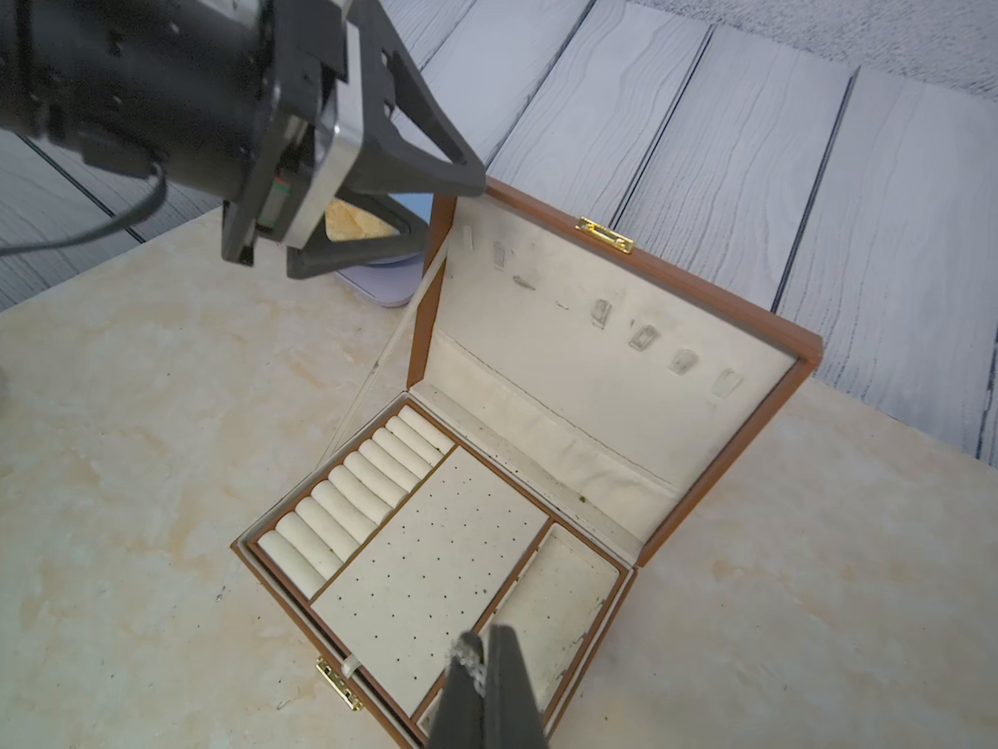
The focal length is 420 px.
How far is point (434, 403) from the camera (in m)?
0.342
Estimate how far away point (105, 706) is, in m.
0.275
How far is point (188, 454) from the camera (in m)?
0.374
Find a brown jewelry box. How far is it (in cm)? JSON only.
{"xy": [598, 378], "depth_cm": 26.8}
